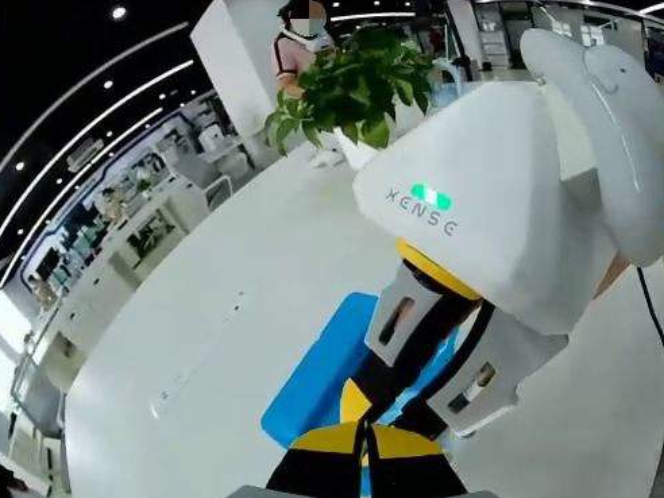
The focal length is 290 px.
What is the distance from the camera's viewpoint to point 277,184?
869mm

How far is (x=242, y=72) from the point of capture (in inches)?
97.88

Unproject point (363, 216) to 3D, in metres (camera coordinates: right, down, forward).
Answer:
(0.058, -0.060, 0.521)

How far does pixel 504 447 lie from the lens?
164 millimetres

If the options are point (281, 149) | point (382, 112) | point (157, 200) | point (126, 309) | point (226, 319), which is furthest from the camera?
point (157, 200)

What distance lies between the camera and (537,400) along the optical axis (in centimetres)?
17.9

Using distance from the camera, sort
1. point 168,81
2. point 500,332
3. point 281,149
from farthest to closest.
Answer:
point 168,81 → point 281,149 → point 500,332

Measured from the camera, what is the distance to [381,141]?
0.565 metres

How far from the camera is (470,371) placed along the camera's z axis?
10.3cm

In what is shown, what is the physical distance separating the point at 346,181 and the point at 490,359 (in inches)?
24.12

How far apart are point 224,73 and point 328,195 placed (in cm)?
299.9

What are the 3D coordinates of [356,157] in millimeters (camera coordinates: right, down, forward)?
(58, -231, 687)

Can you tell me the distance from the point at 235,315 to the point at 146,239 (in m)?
3.991

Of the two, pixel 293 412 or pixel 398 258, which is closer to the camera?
pixel 293 412

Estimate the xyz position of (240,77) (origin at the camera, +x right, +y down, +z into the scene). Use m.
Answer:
(-1.019, -1.854, 2.557)

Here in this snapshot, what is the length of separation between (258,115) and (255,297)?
9.461 ft

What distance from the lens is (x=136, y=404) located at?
0.391 m

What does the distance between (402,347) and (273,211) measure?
2.069 feet

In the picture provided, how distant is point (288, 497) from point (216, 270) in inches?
24.20

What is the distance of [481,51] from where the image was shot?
3.509 metres

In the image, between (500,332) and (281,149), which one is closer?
(500,332)

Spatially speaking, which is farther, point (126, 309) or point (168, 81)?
point (168, 81)

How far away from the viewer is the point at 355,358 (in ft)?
0.969
